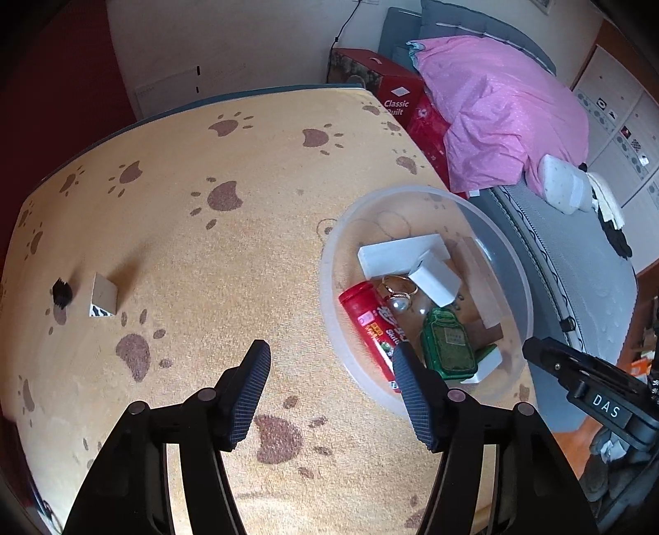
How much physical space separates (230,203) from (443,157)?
3.833 feet

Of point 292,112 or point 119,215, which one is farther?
point 292,112

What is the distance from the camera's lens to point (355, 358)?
170 mm

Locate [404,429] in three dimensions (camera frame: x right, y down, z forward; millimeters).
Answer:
(63, 127, 183)

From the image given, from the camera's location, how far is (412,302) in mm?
227

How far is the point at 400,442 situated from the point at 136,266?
298mm

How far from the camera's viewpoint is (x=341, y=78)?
3.562ft

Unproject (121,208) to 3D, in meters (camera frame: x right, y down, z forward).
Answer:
(-0.253, -0.087, 0.221)

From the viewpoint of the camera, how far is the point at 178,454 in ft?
0.483

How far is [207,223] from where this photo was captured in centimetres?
22.9

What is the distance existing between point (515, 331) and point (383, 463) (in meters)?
0.203

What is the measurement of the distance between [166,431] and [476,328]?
0.245 metres

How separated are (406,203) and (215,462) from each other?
0.279 m

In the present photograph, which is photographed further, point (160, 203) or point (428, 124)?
point (428, 124)

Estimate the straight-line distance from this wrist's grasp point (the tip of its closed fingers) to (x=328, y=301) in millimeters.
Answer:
56

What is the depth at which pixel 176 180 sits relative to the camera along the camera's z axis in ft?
0.799

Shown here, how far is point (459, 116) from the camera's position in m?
0.860

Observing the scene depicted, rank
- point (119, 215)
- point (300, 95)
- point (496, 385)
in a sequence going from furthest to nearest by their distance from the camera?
point (300, 95) → point (119, 215) → point (496, 385)

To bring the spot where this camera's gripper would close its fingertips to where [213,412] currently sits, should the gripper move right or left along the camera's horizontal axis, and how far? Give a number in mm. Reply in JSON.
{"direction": "left", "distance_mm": 38}

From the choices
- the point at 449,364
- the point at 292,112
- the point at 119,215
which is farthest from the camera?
the point at 292,112

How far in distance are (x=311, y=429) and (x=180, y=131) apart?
0.406 metres

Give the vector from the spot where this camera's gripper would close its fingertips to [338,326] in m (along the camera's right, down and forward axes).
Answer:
(0.006, -0.002, 0.046)

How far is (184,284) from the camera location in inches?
8.00

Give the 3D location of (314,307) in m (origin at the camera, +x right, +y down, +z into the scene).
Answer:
(-0.013, 0.024, 0.214)

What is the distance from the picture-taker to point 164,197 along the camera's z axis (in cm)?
23.3

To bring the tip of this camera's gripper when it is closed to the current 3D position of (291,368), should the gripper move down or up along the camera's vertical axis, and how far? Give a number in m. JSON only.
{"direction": "down", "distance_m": 0.036}

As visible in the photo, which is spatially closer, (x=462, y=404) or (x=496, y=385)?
(x=462, y=404)
